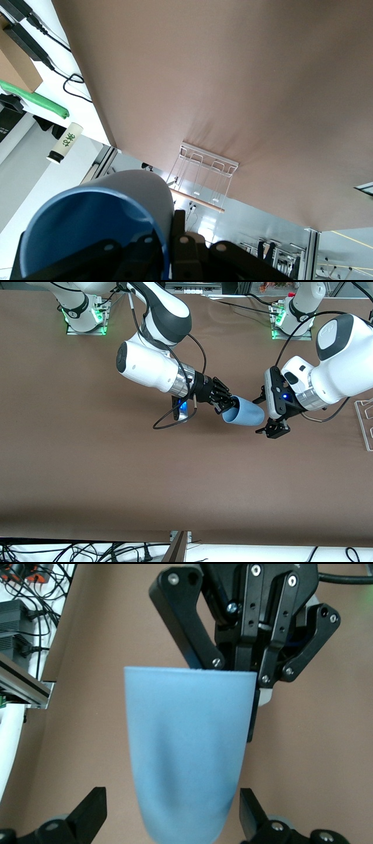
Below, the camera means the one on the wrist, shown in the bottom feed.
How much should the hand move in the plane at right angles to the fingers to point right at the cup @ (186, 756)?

Translate 9 mm right and 35 mm up.

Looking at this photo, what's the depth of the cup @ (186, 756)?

Estimated at 135 mm.

